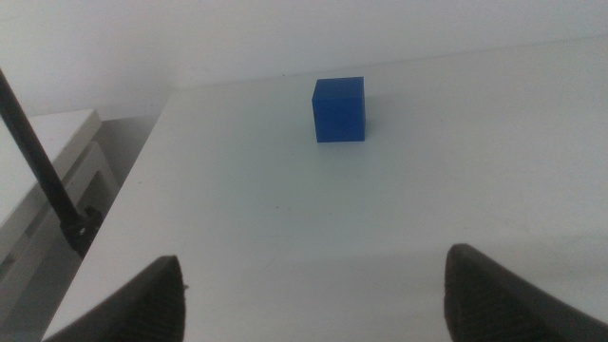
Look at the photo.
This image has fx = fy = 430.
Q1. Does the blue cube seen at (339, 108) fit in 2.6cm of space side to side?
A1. No.

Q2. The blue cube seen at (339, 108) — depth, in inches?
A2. 16.1in.

